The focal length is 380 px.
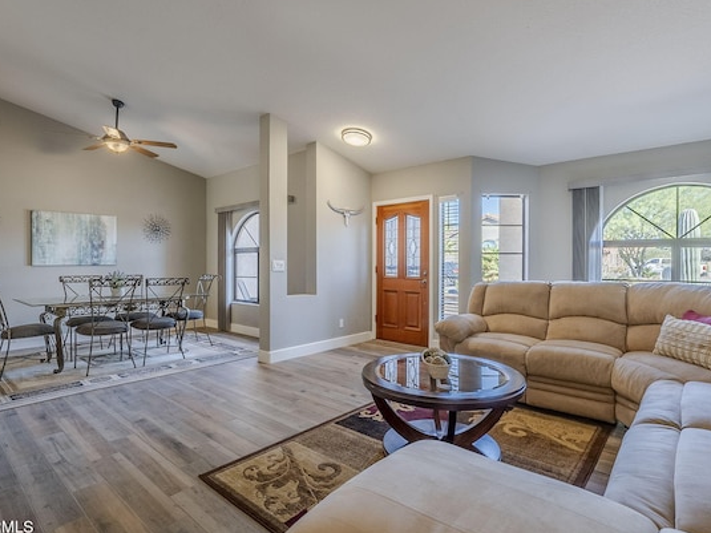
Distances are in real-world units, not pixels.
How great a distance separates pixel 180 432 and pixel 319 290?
2629mm

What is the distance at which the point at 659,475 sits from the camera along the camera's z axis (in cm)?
124

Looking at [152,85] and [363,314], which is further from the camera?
[363,314]

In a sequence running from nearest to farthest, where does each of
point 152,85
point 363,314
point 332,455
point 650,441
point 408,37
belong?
point 650,441
point 332,455
point 408,37
point 152,85
point 363,314

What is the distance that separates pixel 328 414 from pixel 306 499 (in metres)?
1.06

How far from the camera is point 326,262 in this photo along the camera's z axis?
5091 mm

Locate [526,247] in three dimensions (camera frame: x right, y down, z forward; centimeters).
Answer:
(227, -25, 499)

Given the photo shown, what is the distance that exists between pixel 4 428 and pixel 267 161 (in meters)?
3.23

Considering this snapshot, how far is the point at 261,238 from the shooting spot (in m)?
4.51

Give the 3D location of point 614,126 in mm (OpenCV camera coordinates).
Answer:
(2672, -1437, 3883)

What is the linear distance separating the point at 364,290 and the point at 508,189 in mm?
2423

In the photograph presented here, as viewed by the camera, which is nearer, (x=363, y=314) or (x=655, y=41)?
(x=655, y=41)

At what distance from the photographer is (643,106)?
3.48 m

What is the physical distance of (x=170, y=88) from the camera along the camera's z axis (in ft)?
13.5

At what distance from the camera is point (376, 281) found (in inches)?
226

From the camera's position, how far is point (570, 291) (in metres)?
3.43

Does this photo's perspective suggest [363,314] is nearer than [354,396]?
No

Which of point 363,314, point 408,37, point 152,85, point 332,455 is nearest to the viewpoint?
point 332,455

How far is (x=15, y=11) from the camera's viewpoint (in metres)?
3.31

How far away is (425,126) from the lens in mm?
4262

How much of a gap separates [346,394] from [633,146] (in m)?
4.17

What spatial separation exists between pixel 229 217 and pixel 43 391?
3937 mm

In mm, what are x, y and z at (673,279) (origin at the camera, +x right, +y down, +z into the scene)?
(3604, 151, 4248)
